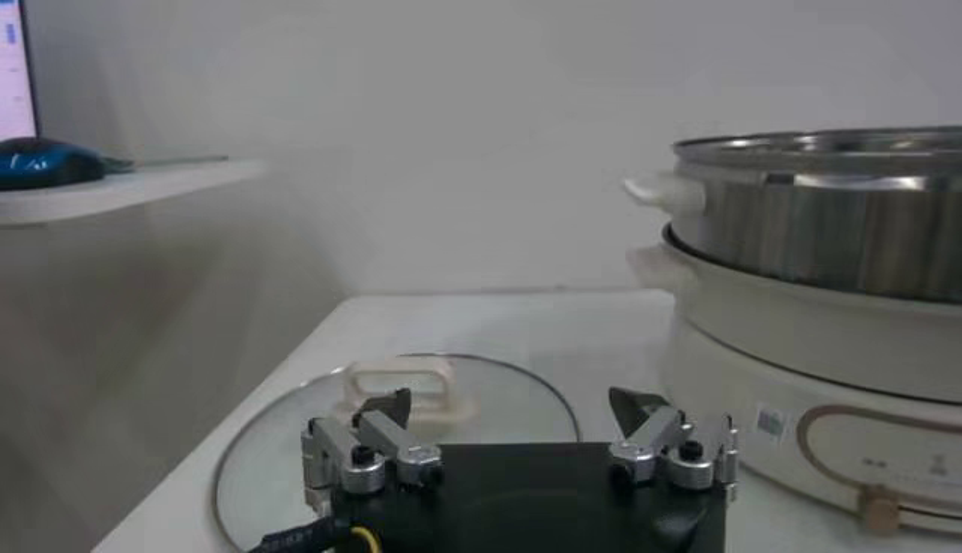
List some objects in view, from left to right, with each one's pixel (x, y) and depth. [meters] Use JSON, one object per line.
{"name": "blue computer mouse", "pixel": [24, 163], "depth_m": 0.369}
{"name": "white shelf", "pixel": [113, 193], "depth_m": 0.367}
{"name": "glass pot lid", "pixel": [257, 492], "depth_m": 0.349}
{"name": "white electric cooker", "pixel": [834, 397], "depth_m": 0.283}
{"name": "stainless steel steamer pot", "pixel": [857, 211], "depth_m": 0.250}

